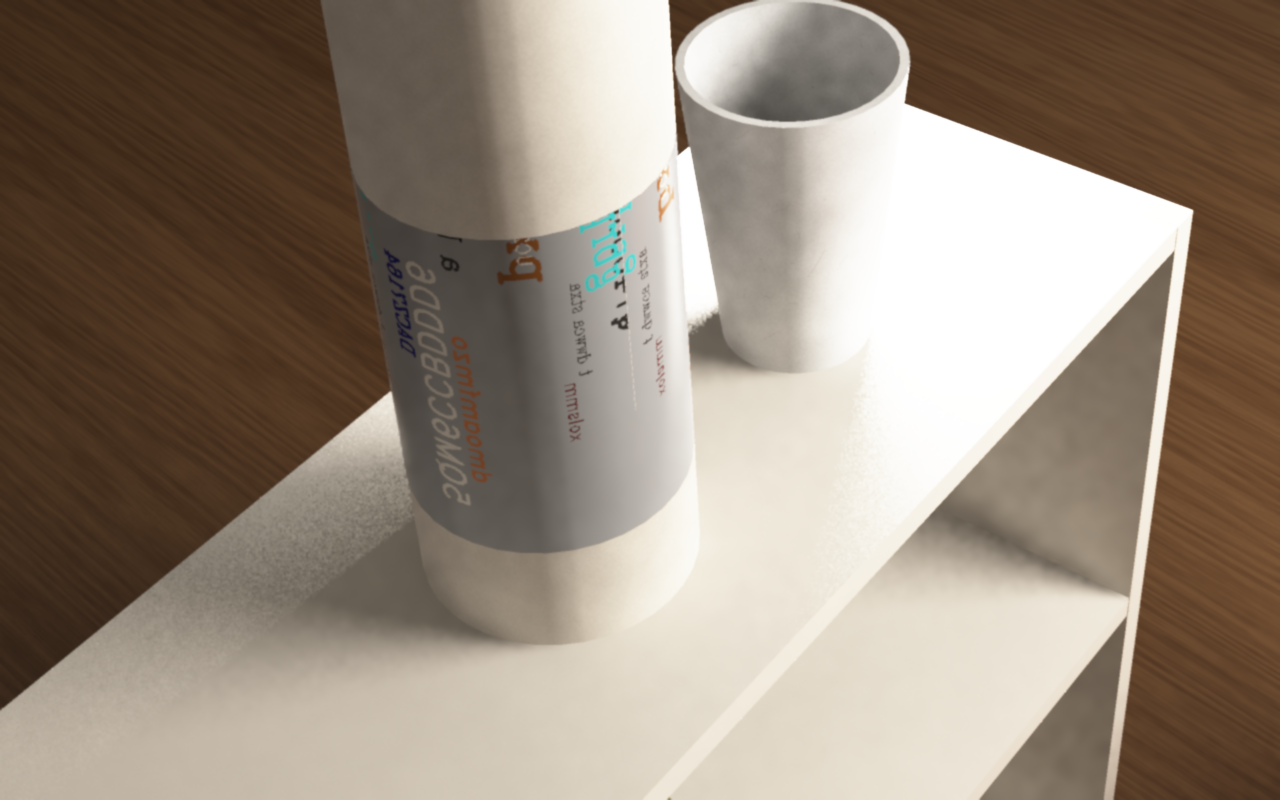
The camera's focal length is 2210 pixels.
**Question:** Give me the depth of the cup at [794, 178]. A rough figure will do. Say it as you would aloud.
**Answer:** Six hundred eighty-seven millimetres

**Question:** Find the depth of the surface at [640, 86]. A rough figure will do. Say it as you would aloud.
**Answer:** Five hundred fifty-six millimetres

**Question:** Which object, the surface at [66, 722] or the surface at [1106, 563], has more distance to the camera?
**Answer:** The surface at [1106, 563]

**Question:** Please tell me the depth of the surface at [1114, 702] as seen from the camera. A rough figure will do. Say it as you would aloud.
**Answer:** Nine hundred seventy-seven millimetres

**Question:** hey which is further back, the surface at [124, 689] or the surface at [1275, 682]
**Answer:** The surface at [1275, 682]

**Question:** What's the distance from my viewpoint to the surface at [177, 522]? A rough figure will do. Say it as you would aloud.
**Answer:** One thousand two hundred ninety-seven millimetres

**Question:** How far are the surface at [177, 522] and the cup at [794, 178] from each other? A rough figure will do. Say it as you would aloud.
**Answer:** Seven hundred three millimetres

